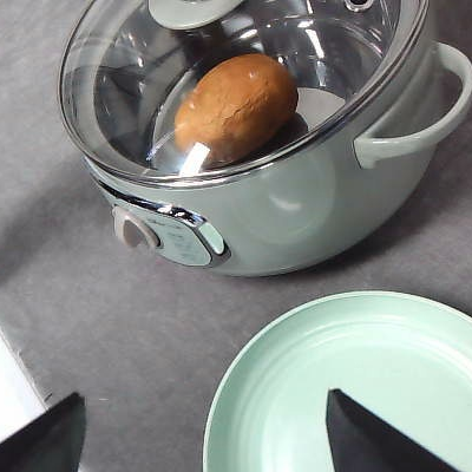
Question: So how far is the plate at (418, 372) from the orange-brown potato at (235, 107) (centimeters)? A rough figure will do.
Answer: 21 centimeters

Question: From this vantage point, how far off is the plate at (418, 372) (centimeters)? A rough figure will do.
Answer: 33 centimeters

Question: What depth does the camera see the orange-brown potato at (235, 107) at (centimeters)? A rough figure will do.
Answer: 36 centimeters

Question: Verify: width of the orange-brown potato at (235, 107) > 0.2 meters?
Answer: No

